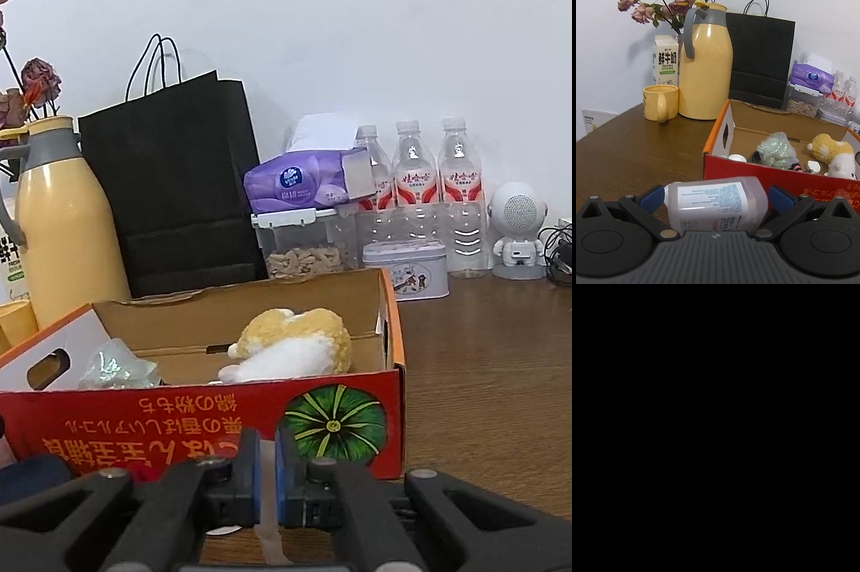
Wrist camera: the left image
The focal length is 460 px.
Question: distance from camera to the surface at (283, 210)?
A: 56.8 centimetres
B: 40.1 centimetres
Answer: A

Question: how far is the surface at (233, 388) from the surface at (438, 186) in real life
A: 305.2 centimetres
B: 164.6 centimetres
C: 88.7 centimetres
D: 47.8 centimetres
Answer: D

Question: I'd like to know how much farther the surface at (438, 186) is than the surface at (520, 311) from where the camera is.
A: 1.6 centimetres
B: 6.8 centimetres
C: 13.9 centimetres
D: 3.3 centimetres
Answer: C

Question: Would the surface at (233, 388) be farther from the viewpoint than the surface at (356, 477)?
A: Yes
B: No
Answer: A

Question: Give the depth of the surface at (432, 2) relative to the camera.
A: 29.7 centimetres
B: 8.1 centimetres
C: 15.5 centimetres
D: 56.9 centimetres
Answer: D

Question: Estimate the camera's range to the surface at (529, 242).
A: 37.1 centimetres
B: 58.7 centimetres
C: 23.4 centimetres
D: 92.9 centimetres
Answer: B

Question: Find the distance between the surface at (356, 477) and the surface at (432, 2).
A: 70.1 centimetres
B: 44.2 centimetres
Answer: A

